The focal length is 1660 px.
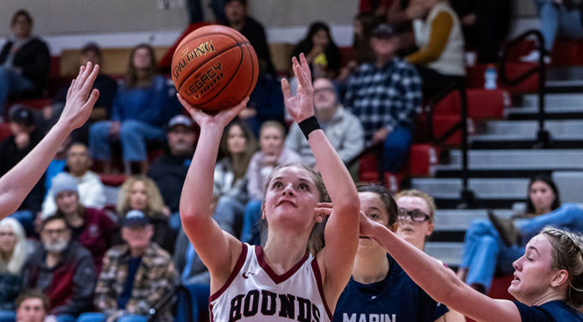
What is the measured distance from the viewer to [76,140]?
1627cm

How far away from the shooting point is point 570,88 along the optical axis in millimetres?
15666

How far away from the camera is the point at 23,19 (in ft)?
61.8

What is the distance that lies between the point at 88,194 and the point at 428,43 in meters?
3.50

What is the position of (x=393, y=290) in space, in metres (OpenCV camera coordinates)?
(0.40, 0.51, 6.52)

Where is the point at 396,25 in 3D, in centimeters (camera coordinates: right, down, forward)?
(104, -135, 1651)

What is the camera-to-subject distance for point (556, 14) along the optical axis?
621 inches

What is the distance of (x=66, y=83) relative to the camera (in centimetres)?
1920

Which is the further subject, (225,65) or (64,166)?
(64,166)

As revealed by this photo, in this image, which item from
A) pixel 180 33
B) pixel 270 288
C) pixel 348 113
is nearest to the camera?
pixel 270 288

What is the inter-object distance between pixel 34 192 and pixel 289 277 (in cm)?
1016

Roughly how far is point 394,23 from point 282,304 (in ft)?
37.1

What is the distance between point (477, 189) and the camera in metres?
14.2

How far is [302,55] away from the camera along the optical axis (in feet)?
18.4

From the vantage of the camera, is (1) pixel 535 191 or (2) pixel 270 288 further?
(1) pixel 535 191

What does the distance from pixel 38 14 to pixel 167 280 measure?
932 cm

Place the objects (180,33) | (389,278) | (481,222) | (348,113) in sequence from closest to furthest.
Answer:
(389,278), (481,222), (348,113), (180,33)

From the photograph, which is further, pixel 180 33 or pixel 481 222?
pixel 180 33

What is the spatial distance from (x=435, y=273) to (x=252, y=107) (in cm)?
1095

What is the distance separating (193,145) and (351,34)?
12.1 ft

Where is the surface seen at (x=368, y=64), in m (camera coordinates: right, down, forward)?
(0.69, -0.87, 15.02)

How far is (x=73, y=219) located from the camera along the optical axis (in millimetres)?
13810

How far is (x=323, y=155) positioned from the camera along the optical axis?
5382 mm
